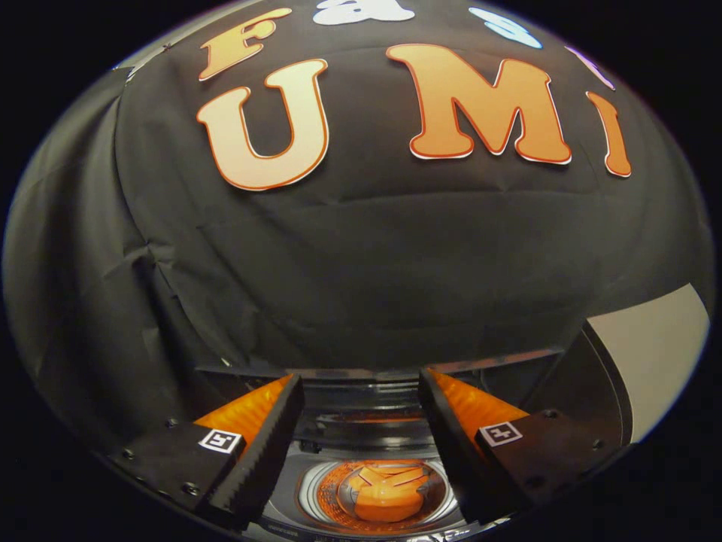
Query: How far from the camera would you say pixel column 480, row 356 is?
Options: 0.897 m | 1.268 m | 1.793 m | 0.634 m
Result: 0.634 m
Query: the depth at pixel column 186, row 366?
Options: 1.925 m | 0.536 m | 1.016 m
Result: 0.536 m
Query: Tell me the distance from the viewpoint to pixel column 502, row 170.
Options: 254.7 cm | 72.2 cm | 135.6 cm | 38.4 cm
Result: 38.4 cm
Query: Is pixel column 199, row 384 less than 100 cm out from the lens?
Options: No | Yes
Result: Yes
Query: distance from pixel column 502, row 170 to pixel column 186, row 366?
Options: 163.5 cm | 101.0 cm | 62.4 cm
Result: 101.0 cm
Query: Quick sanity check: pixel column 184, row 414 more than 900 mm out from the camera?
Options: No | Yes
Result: No
